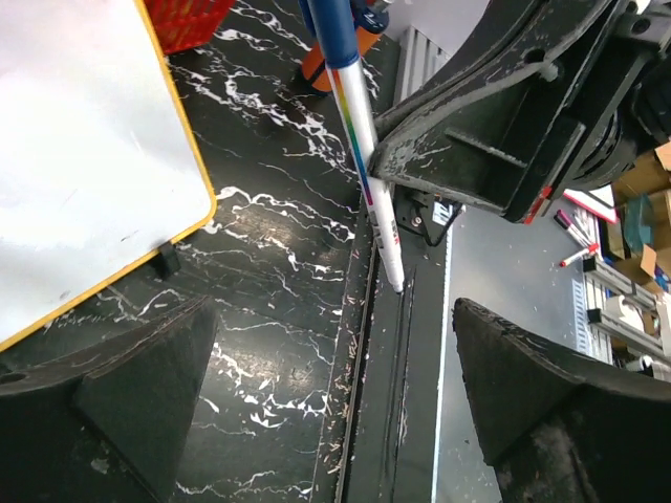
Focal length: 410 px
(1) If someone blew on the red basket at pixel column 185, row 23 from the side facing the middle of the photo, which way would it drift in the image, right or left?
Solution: left
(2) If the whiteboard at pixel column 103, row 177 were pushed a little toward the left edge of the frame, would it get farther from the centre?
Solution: yes
